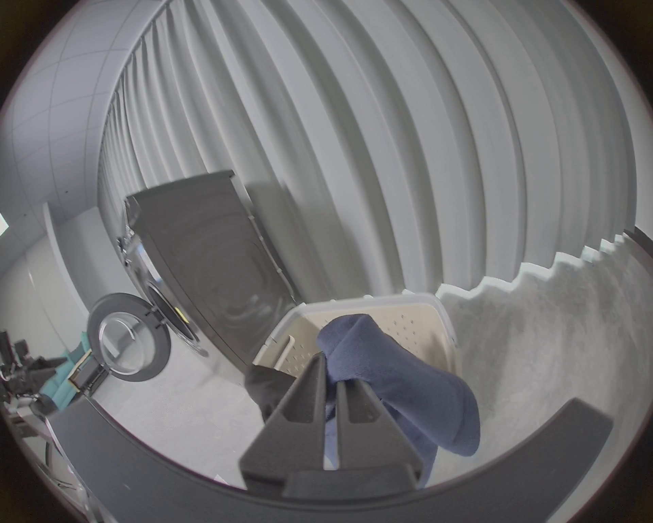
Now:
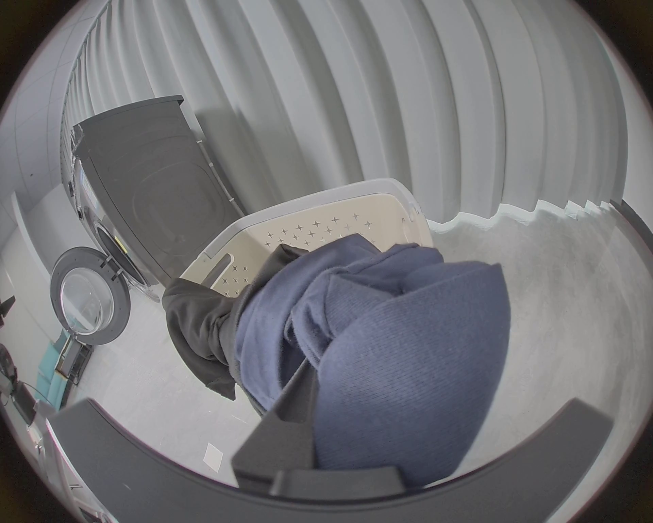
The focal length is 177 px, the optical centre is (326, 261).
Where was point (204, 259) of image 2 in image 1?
[272, 344]
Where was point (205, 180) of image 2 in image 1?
[257, 254]
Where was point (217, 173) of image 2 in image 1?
[266, 246]
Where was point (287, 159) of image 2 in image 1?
[329, 235]
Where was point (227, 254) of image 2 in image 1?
[288, 337]
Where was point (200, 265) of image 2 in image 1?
[269, 350]
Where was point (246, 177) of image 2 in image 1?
[291, 247]
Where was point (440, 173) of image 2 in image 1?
[467, 249]
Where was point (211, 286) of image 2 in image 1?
[276, 366]
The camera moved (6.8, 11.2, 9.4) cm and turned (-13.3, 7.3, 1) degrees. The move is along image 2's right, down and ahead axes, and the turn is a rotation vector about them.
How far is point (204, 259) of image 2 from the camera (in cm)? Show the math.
Match in image 1: (272, 344)
Lens distortion: too large to triangulate
Estimated depth ≈ 31.7 cm
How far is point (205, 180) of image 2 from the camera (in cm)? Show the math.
Match in image 1: (257, 254)
Lens distortion: too large to triangulate
Estimated depth ≈ 50.6 cm
